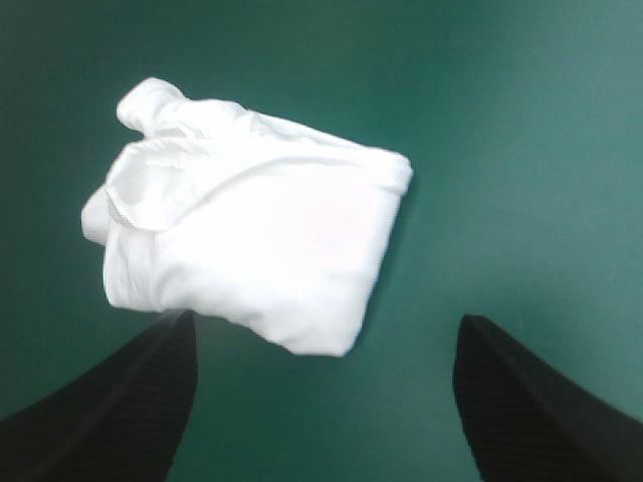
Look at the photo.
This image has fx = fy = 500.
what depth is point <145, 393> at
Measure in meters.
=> 0.091 meters
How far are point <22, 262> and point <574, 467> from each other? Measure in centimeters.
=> 47.3 centimeters
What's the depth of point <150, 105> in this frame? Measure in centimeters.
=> 37.3 centimeters
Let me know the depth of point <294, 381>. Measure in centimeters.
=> 33.0 centimeters
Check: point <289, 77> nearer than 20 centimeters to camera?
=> nope
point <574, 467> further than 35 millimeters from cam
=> yep
